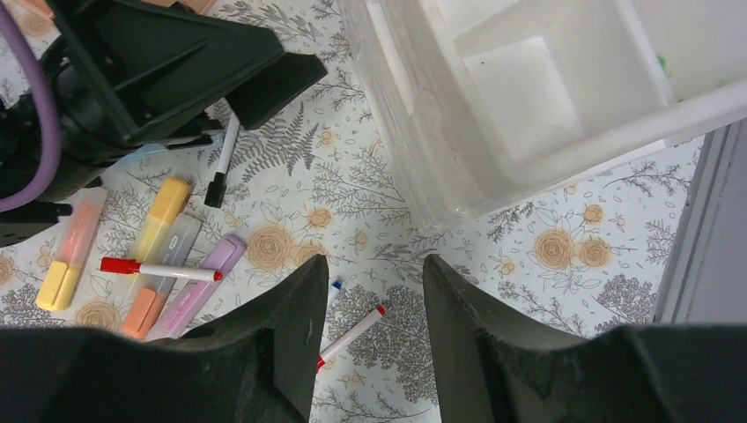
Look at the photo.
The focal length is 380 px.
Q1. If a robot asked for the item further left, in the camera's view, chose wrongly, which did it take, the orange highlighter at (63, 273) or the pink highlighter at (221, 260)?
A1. The pink highlighter

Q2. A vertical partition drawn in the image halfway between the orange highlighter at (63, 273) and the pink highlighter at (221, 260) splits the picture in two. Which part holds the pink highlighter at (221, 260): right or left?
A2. Right

